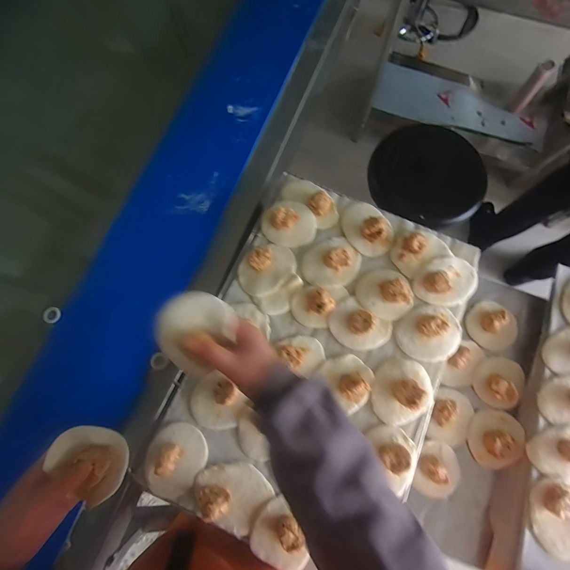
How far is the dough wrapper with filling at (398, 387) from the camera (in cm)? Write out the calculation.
Endpoints: (399, 356), (399, 426)
True span: about 11.0 cm
Apparent span = 426 - 356 = 70 px
Focal length: about 280 px
Depth = focal length * true span / apparent span = 280 * 11.0 / 70 = 44.0 cm
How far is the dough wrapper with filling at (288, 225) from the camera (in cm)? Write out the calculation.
Endpoints: (260, 225), (317, 225)
True span: about 10.4 cm
Apparent span = 317 - 260 = 57 px
Depth = focal length * true span / apparent span = 280 * 10.4 / 57 = 51.1 cm
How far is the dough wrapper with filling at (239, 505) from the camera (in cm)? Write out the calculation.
Endpoints: (198, 472), (257, 513)
True span: about 10.6 cm
Apparent span = sqrt((257 - 198)^2 + (513 - 472)^2) = 72 px
Depth = focal length * true span / apparent span = 280 * 10.6 / 72 = 41.2 cm
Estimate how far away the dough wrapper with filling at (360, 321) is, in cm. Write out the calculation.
Endpoints: (333, 309), (385, 343)
True span: about 10.4 cm
Apparent span = sqrt((385 - 333)^2 + (343 - 309)^2) = 62 px
Depth = focal length * true span / apparent span = 280 * 10.4 / 62 = 47.0 cm
